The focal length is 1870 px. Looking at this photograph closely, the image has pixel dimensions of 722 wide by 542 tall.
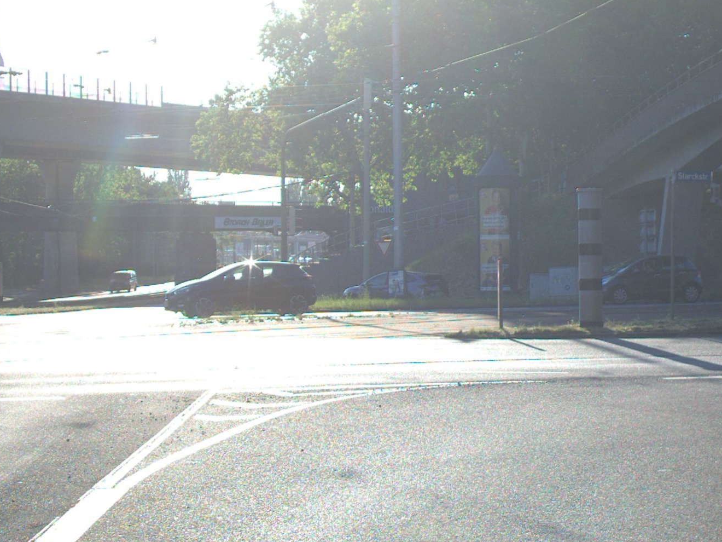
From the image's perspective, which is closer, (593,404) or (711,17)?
(593,404)

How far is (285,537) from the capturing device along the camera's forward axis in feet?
33.2

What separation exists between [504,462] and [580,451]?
3.08 feet

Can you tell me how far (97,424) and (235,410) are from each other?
147 centimetres

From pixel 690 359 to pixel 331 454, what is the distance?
12.7 m

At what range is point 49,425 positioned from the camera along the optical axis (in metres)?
16.8

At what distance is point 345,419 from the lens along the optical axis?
17.2m

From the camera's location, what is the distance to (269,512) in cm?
1102

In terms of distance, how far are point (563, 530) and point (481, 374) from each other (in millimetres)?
12505

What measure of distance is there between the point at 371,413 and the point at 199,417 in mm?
1637

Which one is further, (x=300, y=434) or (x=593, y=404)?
(x=593, y=404)

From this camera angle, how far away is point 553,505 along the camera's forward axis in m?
11.4

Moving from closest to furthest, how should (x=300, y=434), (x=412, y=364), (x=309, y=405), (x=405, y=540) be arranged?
(x=405, y=540), (x=300, y=434), (x=309, y=405), (x=412, y=364)

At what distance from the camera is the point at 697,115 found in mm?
63240

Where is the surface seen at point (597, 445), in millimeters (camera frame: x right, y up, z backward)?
(1887, -1385, -14920)

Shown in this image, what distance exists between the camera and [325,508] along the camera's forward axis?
1118 cm

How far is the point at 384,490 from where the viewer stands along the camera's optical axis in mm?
12331

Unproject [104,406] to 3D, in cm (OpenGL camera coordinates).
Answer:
(-255, -134, -1874)

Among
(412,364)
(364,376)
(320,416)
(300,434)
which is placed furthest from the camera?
(412,364)

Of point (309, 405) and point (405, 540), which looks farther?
point (309, 405)

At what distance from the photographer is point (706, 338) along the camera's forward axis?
31234mm

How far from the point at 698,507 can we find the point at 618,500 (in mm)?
516

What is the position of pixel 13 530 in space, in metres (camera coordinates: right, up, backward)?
(-1.91, -1.42, -10.36)
